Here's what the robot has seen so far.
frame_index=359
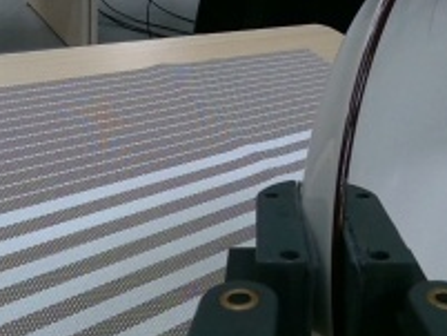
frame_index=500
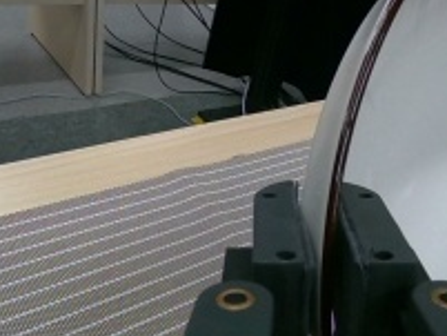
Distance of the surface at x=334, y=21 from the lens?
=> 141.8 cm
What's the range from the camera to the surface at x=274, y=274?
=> 7.7 cm
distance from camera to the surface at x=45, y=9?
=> 195.8 cm
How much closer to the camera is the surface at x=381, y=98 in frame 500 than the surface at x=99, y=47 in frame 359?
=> 39.3 cm
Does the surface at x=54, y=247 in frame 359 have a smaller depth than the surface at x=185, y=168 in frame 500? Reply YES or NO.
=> YES
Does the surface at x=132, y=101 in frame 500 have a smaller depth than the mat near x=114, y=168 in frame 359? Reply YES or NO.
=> NO
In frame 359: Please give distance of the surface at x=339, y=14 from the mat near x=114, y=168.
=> 126.9 cm
